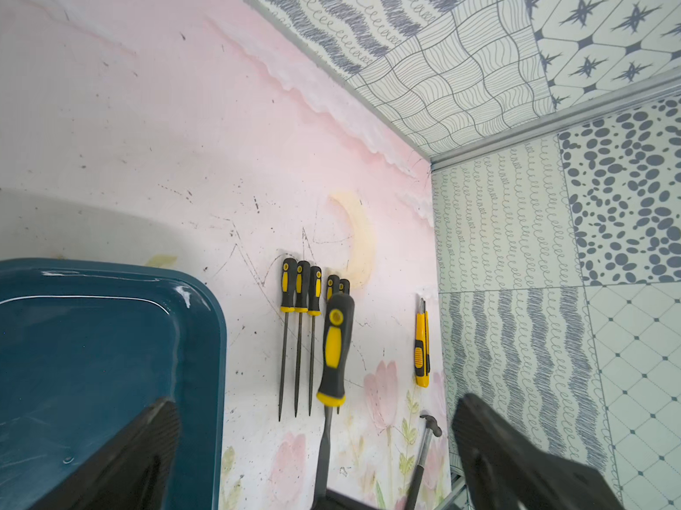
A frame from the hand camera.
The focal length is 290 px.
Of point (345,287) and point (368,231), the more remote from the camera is point (368,231).
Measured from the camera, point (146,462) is 7.7 centimetres away.
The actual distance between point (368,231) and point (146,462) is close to 47.5 centimetres.
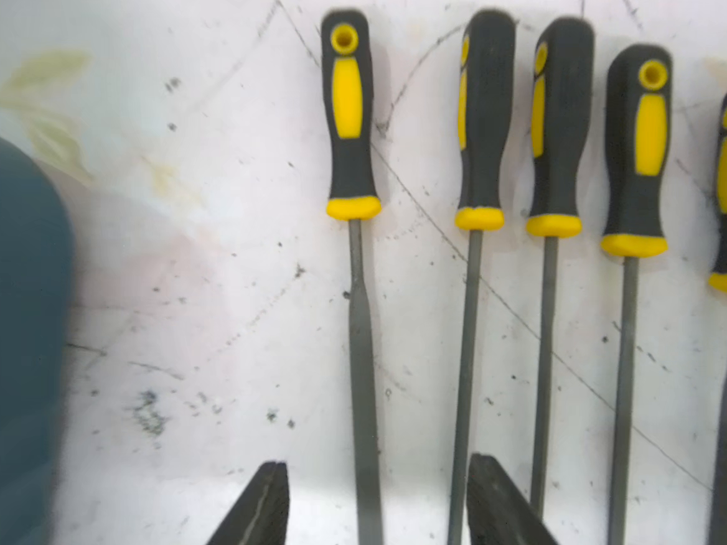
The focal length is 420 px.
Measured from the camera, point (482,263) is 13.6 centimetres away.
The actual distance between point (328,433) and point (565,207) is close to 9.7 centimetres.
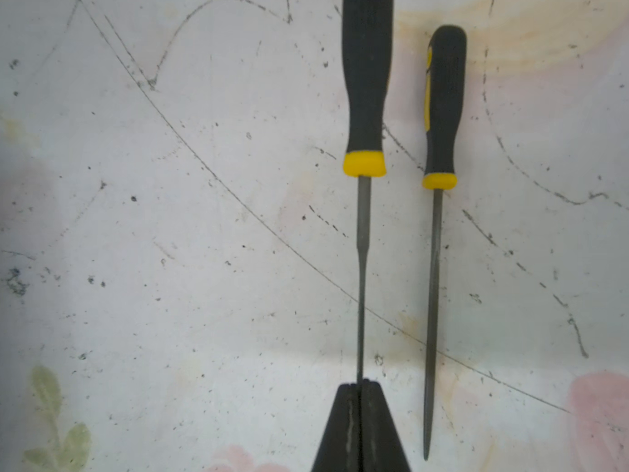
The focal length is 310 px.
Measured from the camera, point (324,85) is 14.2 centimetres away.
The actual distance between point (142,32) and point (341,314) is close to 15.9 centimetres.
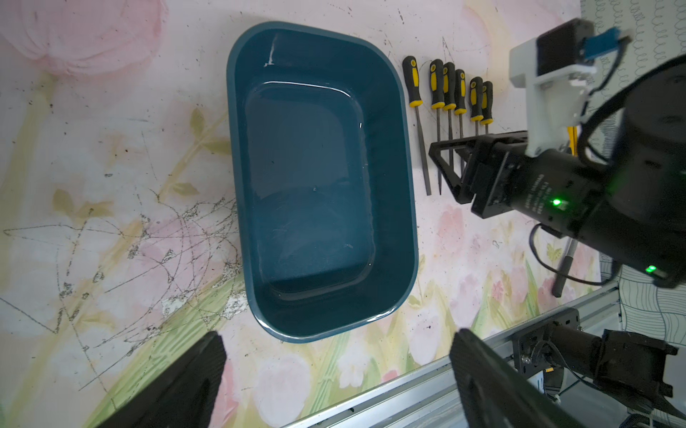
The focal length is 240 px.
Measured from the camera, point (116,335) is 19.8 centimetres away.
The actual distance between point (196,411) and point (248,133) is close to 21.3 centimetres.
